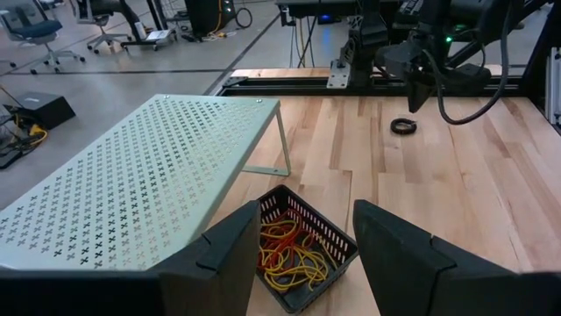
Prompt: the spot at (x=12, y=152) vs the spot at (x=90, y=156), which is further away
(A) the spot at (x=12, y=152) (B) the spot at (x=90, y=156)
Response: (A) the spot at (x=12, y=152)

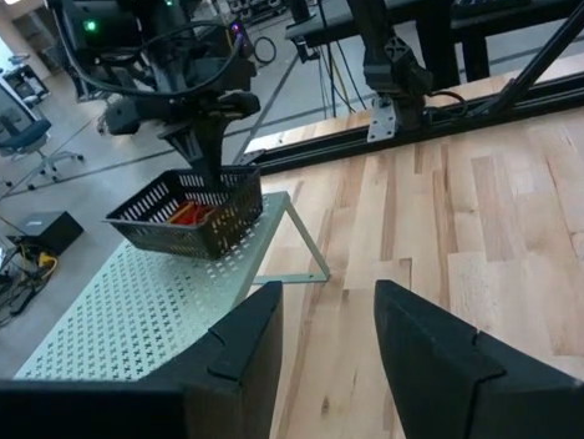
Prompt: the spot at (x=395, y=94) vs the spot at (x=127, y=257), which is further away
(A) the spot at (x=127, y=257) (B) the spot at (x=395, y=94)
Response: (B) the spot at (x=395, y=94)

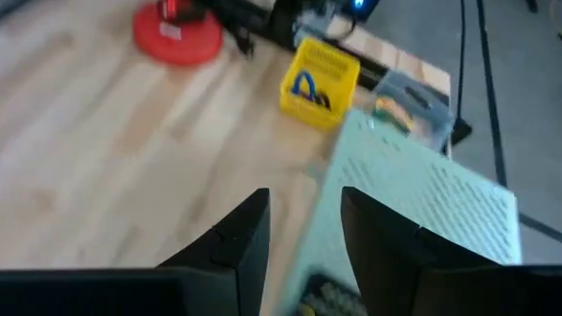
Prompt: the spot at (x=49, y=51) vs the spot at (x=324, y=62), which is further away
(A) the spot at (x=49, y=51) (B) the spot at (x=324, y=62)
Response: (B) the spot at (x=324, y=62)

